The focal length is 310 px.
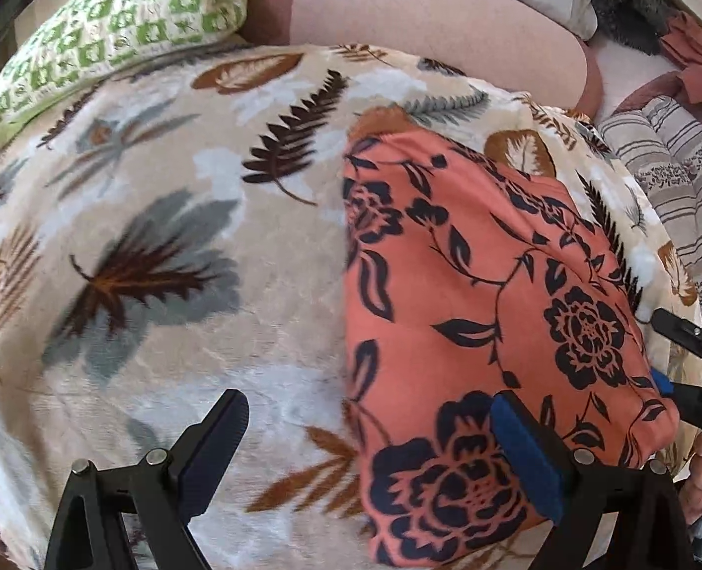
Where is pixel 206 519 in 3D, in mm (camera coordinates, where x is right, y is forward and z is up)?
(-76, 108, -117)

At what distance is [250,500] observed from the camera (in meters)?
0.118

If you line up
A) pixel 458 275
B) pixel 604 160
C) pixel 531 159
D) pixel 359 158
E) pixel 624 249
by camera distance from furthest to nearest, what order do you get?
pixel 604 160
pixel 531 159
pixel 624 249
pixel 359 158
pixel 458 275

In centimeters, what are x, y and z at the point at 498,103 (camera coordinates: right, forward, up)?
(22.4, 37.6, 29.2)

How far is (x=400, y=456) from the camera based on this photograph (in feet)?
0.344

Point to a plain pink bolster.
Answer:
[418, 30]

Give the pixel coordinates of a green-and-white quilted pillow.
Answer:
(115,30)

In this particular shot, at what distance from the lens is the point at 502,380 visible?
5.00 inches

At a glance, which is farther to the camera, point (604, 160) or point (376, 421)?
point (604, 160)

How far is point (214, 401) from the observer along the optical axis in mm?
141

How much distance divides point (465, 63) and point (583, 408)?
594 millimetres

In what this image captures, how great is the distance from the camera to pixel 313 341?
6.59 inches

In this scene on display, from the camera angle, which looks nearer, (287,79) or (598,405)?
(598,405)

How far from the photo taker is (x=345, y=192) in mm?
196

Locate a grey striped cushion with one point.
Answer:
(686,184)

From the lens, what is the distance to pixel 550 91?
46.0cm

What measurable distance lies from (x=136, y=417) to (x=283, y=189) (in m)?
0.184

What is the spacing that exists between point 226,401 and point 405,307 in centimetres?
8.5

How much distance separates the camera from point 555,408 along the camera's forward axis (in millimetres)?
123
